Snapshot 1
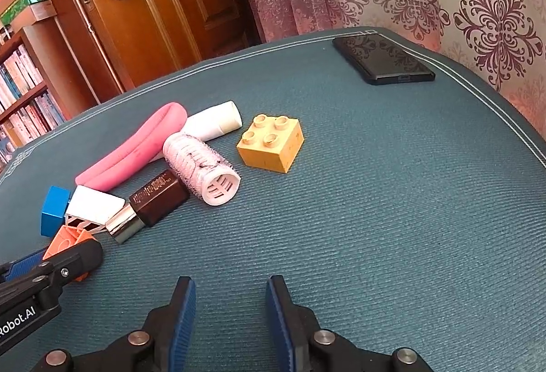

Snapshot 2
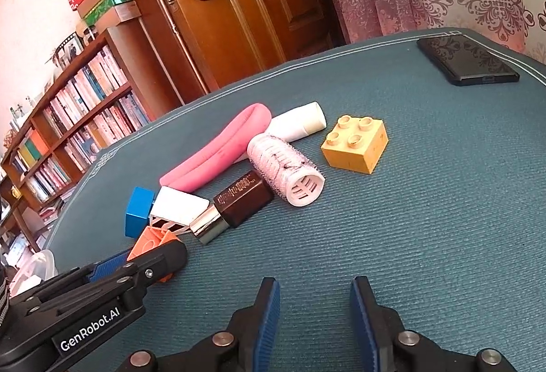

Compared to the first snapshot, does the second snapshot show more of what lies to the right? no
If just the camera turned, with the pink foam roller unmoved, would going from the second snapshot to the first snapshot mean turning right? yes
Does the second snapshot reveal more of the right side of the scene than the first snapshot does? no
